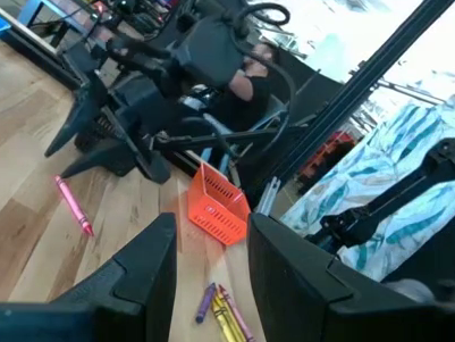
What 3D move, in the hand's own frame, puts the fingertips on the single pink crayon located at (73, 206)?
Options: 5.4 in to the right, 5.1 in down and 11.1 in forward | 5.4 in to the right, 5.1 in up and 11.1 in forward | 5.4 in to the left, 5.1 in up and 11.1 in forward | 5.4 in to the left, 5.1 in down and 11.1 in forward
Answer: 5.4 in to the left, 5.1 in down and 11.1 in forward
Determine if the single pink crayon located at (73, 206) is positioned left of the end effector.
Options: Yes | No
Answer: Yes
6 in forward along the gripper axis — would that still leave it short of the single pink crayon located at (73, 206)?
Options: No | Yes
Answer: Yes
